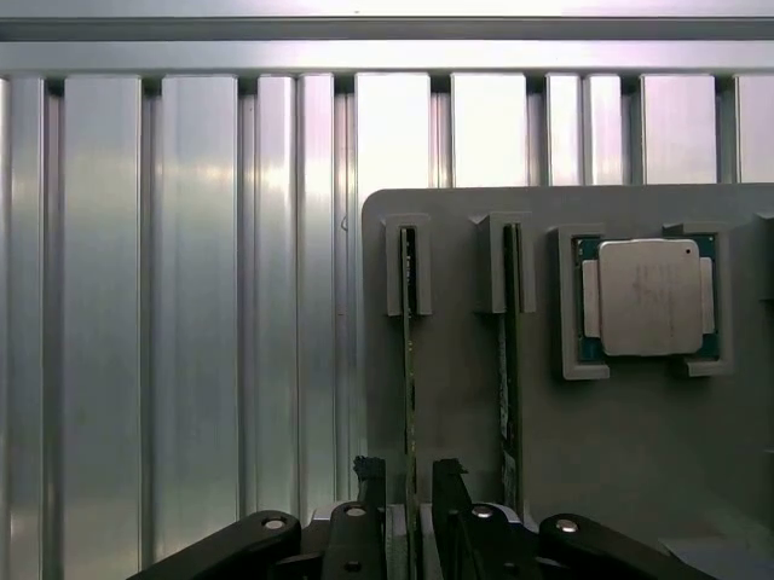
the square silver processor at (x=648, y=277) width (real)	0.04 m
